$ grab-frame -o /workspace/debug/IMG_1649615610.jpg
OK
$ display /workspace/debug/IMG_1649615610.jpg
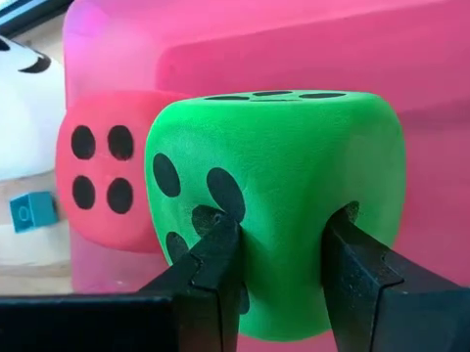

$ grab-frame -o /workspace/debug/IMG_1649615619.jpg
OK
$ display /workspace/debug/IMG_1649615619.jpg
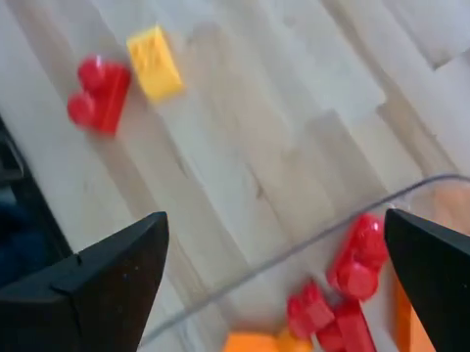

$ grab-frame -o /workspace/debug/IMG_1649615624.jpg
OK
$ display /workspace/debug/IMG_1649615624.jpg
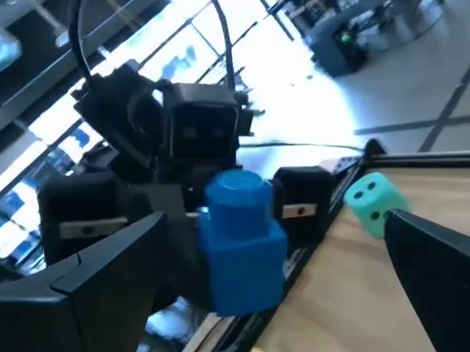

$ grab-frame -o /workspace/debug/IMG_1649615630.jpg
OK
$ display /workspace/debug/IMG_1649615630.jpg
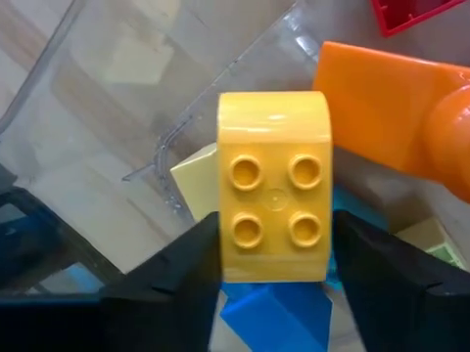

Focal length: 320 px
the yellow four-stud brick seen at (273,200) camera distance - 8.9 cm.
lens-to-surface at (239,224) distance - 9.0 cm.
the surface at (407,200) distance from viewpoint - 13.0 cm.
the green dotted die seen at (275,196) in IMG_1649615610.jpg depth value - 8.5 cm.
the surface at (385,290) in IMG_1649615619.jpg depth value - 25.8 cm.
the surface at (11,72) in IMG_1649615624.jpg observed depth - 380.8 cm.
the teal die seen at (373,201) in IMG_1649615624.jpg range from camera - 51.6 cm.
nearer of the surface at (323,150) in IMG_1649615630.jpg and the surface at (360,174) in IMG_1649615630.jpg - The surface at (323,150) in IMG_1649615630.jpg.
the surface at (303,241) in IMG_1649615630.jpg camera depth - 9.0 cm.
